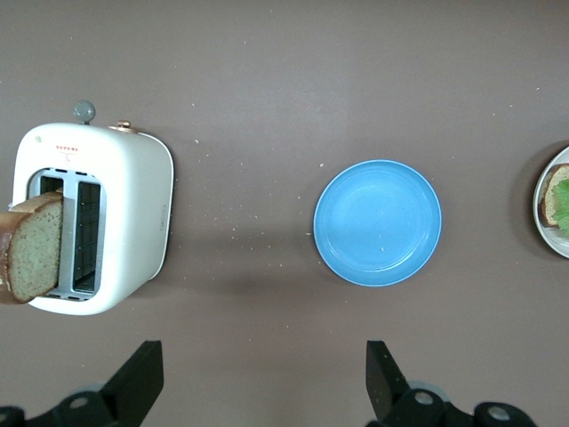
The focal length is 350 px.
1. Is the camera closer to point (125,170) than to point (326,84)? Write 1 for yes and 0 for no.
1
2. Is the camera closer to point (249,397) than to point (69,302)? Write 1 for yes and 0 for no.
0
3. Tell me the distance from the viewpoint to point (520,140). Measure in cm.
54.0 cm
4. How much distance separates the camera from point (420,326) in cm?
58.2 cm
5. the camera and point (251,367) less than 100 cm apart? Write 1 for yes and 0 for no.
1
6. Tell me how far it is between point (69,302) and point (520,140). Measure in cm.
67.4 cm
